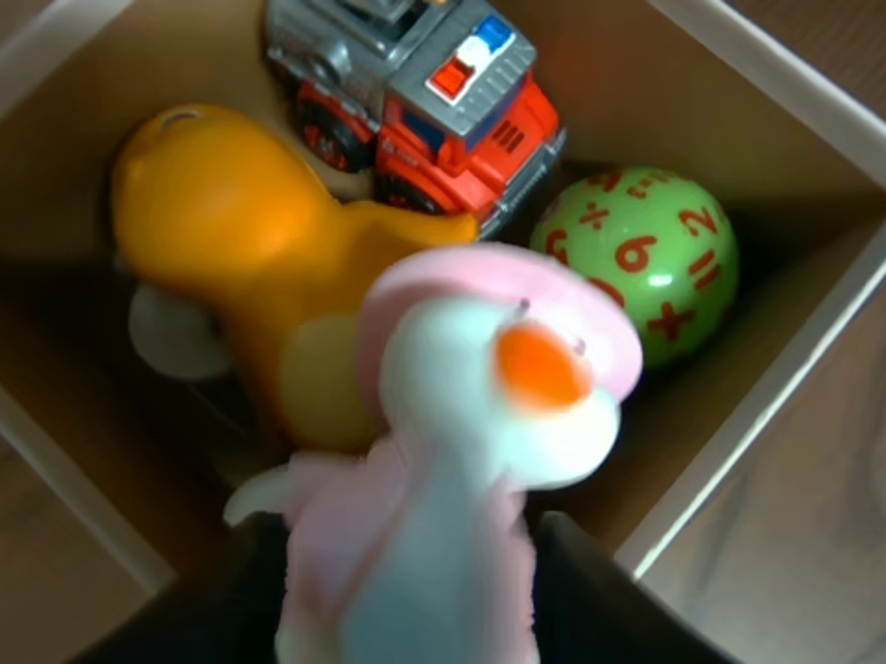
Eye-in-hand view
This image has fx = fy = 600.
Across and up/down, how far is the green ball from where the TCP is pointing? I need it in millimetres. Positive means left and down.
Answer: -70, -23
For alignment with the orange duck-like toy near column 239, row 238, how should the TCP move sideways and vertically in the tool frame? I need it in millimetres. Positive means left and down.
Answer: +44, -22
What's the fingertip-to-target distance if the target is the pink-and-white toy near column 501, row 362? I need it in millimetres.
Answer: 45
